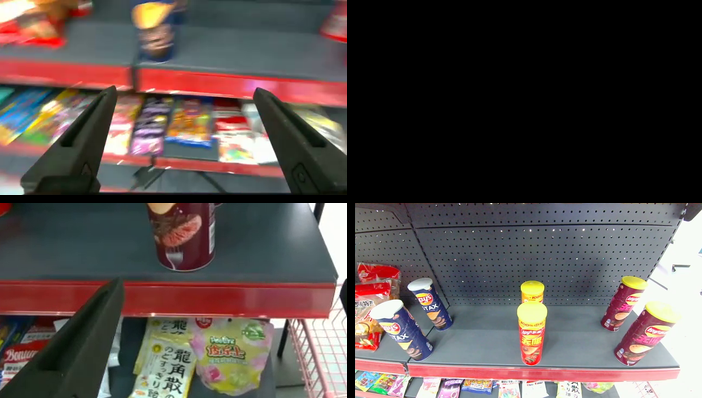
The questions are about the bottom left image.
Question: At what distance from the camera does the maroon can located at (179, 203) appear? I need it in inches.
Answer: 9.7 in.

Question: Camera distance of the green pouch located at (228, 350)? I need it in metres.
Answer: 0.558 m.

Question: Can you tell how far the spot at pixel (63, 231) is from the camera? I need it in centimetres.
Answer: 39.9 cm.

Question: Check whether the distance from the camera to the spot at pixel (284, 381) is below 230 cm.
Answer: Yes.

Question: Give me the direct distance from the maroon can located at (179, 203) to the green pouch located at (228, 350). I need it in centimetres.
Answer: 37.6 cm.

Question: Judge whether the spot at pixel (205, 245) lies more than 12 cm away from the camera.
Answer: Yes.

